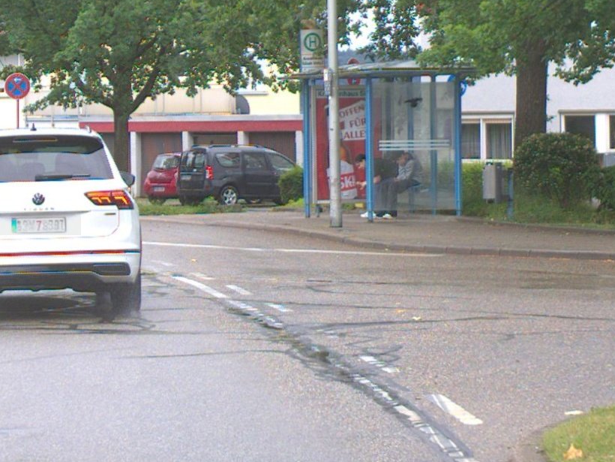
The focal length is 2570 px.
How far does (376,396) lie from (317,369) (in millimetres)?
1816

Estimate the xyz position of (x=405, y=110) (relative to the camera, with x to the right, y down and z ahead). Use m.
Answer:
(1.68, -2.06, 44.05)

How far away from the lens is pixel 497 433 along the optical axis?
13.1m

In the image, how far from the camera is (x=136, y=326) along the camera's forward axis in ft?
68.3

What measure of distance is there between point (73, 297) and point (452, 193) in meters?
20.7

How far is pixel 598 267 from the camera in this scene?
94.5 ft

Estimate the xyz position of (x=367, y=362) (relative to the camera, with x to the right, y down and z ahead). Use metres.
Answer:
(0.40, 0.87, 17.20)

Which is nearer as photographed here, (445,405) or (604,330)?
(445,405)

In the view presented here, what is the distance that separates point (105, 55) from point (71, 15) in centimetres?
456

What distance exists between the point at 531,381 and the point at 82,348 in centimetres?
446

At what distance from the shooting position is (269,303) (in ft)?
76.9

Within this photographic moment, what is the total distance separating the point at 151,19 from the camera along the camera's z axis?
54.6 m

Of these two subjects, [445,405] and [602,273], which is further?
[602,273]

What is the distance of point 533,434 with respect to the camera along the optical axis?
511 inches

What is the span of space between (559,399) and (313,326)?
20.4ft

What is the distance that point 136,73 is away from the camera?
5956cm

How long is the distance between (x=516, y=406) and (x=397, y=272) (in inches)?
562

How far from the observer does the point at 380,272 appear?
2867cm

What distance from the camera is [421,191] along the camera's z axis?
4124cm

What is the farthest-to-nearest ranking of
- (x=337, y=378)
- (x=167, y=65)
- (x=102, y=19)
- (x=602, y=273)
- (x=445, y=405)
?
(x=167, y=65) > (x=102, y=19) > (x=602, y=273) > (x=337, y=378) > (x=445, y=405)

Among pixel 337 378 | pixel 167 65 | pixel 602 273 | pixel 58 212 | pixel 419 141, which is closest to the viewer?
pixel 337 378

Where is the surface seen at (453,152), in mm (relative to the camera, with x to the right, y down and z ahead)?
(2350, -1255, 41691)

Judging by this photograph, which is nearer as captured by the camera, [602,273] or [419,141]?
[602,273]
